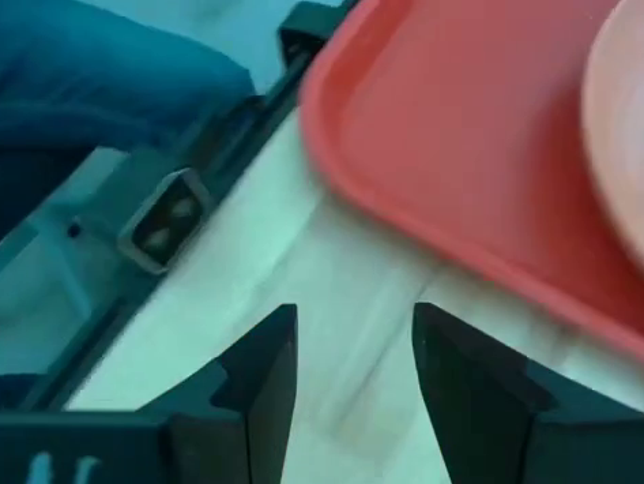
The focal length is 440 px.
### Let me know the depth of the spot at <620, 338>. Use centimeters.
About 18.2 centimetres from the camera.

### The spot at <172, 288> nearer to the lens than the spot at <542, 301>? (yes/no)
no

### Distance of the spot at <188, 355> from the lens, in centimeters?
About 20.6 centimetres from the camera.

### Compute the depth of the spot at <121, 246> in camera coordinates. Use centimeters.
I'd say 17.7 centimetres.

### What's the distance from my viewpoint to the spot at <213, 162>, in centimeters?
22.1 centimetres, roughly.

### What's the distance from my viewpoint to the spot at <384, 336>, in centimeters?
20.5 centimetres or so.

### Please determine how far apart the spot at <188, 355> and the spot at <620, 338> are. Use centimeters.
Close to 18.7 centimetres.

